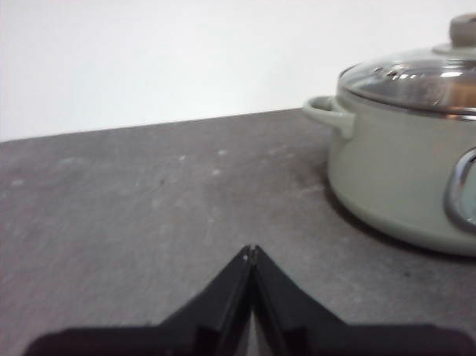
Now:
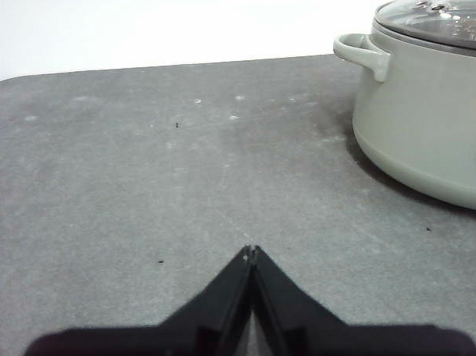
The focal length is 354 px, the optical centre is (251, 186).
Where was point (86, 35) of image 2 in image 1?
[73, 100]
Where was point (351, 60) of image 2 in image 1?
[320, 121]
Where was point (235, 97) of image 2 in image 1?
[217, 153]
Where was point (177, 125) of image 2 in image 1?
[162, 182]
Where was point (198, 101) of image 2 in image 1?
[182, 157]
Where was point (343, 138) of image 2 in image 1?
[321, 187]
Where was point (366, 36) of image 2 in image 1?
[333, 97]
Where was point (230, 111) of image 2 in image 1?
[213, 166]
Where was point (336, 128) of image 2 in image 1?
[314, 178]
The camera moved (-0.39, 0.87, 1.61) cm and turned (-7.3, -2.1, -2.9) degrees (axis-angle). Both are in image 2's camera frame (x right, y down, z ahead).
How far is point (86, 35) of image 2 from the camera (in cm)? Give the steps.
Same point in image 1: (73, 100)
Lens distortion: small
Without the rotation = (73, 100) rotated by (7.3, 2.1, 2.9) degrees = (88, 43)
Disparity in y = 43 - 35 = 8 px, too small to triangulate
Estimated depth ≈ 67.0 cm
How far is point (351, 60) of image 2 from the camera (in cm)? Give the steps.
Same point in image 1: (320, 121)
Lens distortion: small
Without the rotation = (320, 121) rotated by (7.3, 2.1, 2.9) degrees = (341, 76)
Disparity in y = 76 - 60 = 16 px
Pixels from centre = 76 - 186 = -110 px
Depth = (focal length × move down - pixels from centre × move ahead) / disparity = (354 × 0.87 - (-110) × 1.61) / 16 = (307.98 - (-177.1)) / 16 = 485.08 / 16 = 30.3 cm
